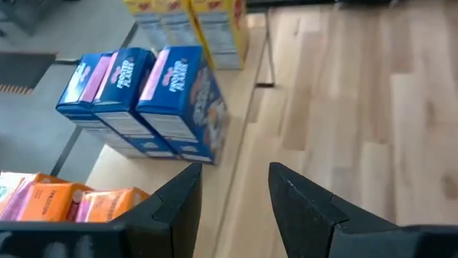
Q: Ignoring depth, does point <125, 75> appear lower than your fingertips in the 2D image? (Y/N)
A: N.
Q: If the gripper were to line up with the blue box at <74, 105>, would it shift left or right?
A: My answer: left.
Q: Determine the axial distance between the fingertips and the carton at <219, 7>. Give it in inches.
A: The carton at <219, 7> is 7.9 in ahead.
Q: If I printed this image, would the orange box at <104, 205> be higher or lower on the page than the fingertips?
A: The orange box at <104, 205> is lower in the image.
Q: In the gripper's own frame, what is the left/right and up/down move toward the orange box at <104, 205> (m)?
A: Move 0.087 m left and 0.049 m down.
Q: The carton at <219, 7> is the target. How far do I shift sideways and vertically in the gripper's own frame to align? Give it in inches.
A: You'd move 0.3 in left and 3.6 in up.
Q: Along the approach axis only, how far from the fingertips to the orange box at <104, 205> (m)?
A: Around 0.043 m forward.
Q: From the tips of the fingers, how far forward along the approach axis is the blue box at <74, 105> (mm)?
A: 121 mm.
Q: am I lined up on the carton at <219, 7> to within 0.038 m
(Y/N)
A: N
